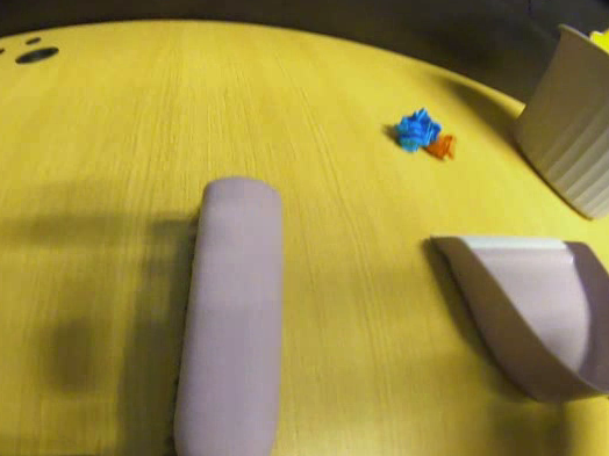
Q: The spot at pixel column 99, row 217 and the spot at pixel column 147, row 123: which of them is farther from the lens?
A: The spot at pixel column 147, row 123.
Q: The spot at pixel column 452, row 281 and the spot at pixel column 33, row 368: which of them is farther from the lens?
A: The spot at pixel column 452, row 281.
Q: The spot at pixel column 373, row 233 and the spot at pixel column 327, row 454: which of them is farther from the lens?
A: The spot at pixel column 373, row 233.
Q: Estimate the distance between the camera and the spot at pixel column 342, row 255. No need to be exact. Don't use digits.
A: Nine inches.
